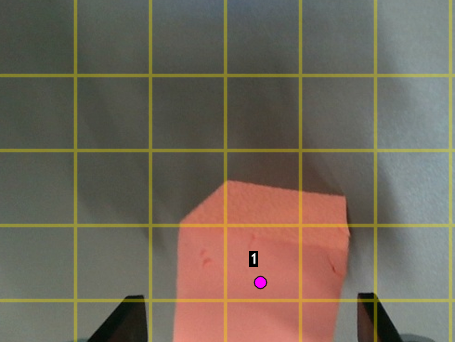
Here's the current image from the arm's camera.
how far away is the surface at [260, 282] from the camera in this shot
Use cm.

roughly 11.8 centimetres

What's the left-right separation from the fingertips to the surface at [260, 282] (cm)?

right 0.5 centimetres

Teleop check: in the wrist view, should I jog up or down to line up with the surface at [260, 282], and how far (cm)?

up 2.7 centimetres

